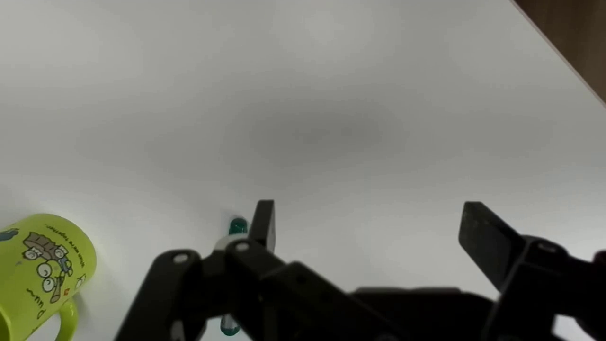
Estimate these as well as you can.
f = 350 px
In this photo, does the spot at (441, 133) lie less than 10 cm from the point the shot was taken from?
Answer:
nope
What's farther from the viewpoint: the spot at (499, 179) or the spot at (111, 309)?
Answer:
the spot at (111, 309)
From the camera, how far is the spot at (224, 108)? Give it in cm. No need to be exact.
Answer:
28 cm
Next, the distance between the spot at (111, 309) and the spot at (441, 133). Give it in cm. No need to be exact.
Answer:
36 cm
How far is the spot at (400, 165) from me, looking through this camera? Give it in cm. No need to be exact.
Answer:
29 cm
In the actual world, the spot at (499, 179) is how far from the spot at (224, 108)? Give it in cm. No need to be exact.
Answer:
23 cm
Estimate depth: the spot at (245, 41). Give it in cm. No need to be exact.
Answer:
27 cm
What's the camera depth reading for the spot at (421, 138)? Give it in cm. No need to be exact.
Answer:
28 cm
